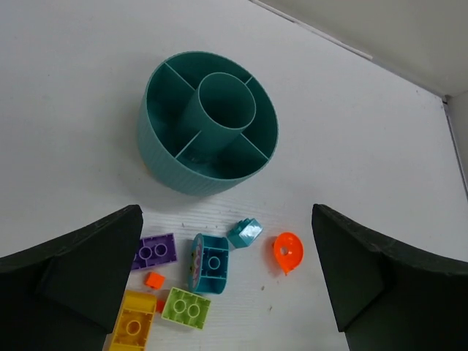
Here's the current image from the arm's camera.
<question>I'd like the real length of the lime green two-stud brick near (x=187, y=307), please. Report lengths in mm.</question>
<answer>46</answer>
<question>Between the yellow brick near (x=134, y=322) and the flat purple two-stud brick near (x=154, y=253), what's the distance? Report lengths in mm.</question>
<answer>67</answer>
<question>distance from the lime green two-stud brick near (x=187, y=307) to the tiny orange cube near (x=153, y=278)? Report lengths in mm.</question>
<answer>47</answer>
